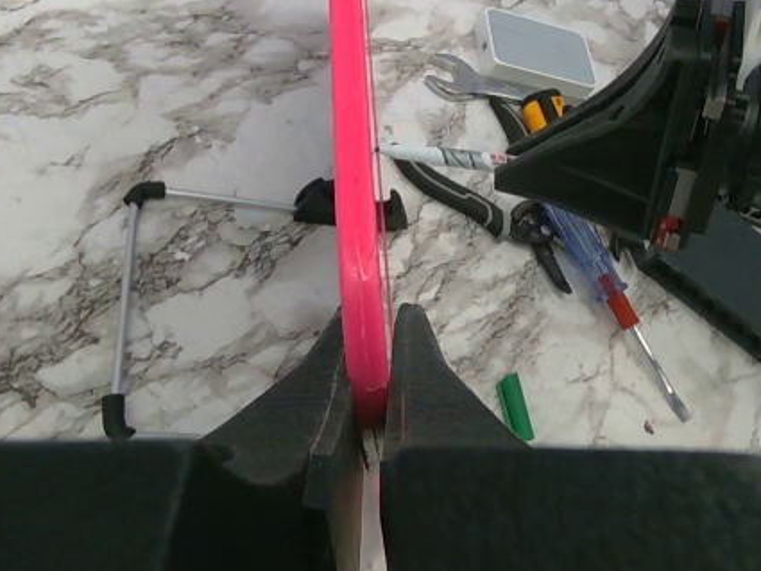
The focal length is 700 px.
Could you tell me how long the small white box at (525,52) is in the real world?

~109mm

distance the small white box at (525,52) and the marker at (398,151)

~171mm

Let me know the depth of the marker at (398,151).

~499mm

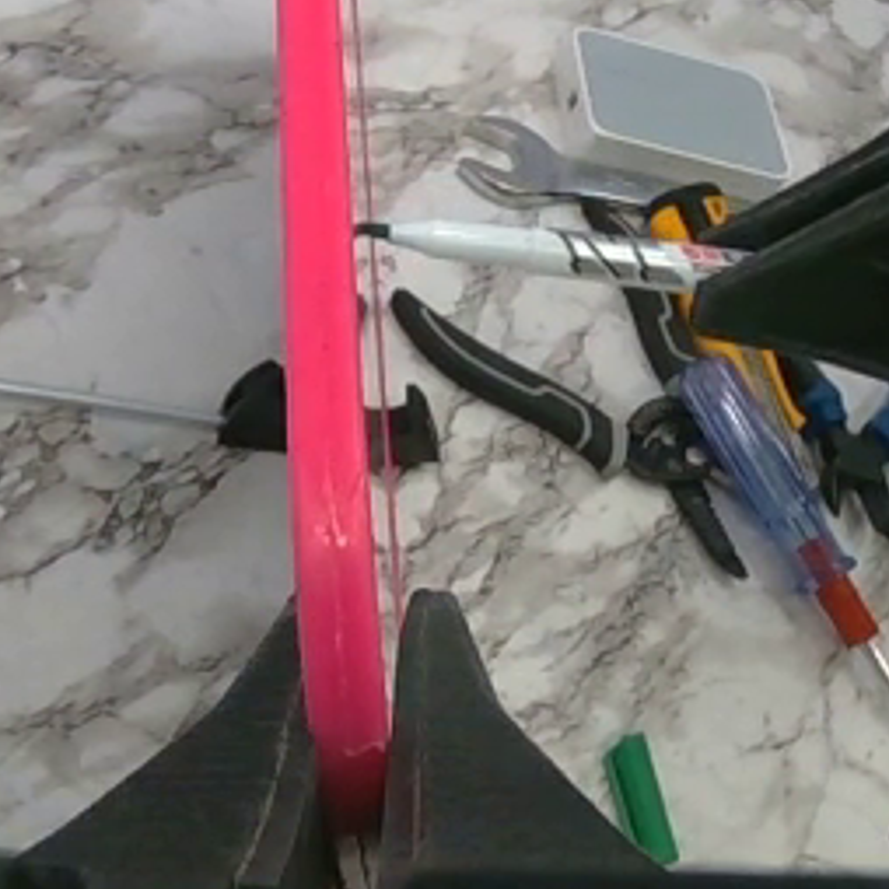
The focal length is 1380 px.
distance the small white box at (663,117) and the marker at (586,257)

~337mm

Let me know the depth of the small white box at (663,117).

~601mm

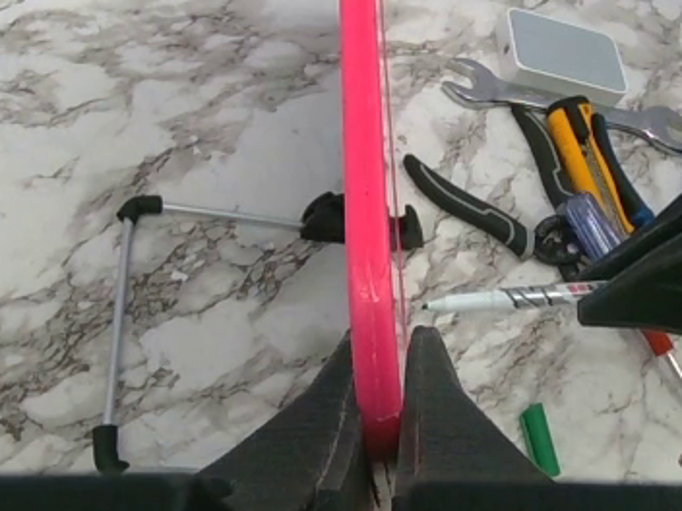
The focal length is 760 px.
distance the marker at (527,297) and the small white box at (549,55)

~320mm

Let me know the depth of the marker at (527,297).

~331mm

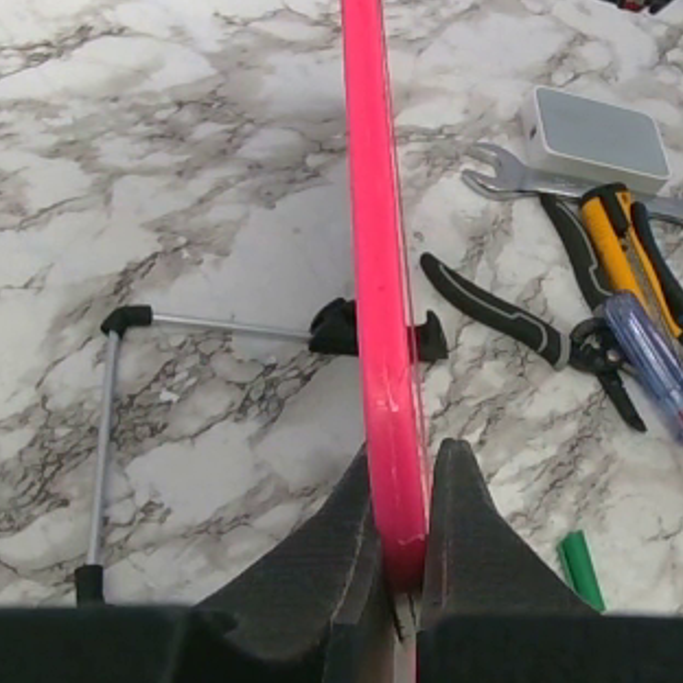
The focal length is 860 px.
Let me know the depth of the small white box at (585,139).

~598mm

